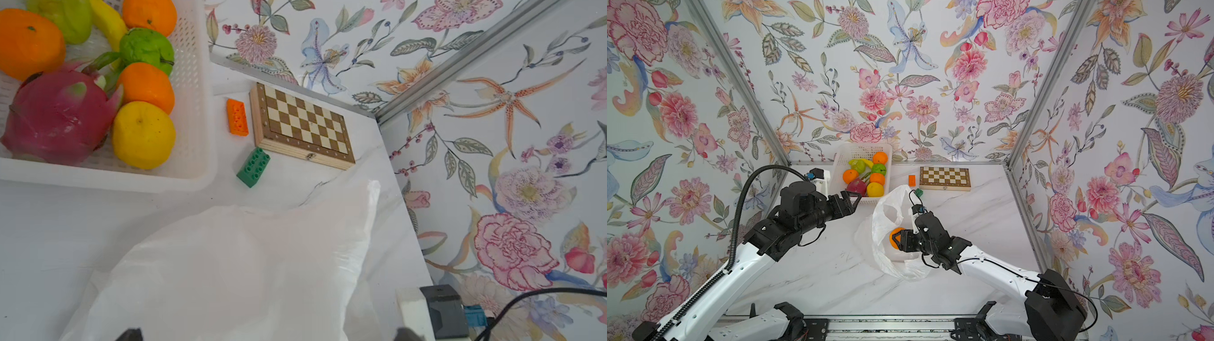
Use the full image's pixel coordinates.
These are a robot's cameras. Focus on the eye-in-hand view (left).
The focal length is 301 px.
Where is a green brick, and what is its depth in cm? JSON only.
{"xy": [252, 167], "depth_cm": 49.7}
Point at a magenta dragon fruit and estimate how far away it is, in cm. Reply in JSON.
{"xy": [58, 114], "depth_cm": 29.3}
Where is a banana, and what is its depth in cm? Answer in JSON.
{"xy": [104, 13], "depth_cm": 42.8}
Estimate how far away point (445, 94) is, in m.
0.784
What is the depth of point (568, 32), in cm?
60.0
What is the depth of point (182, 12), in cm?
46.8
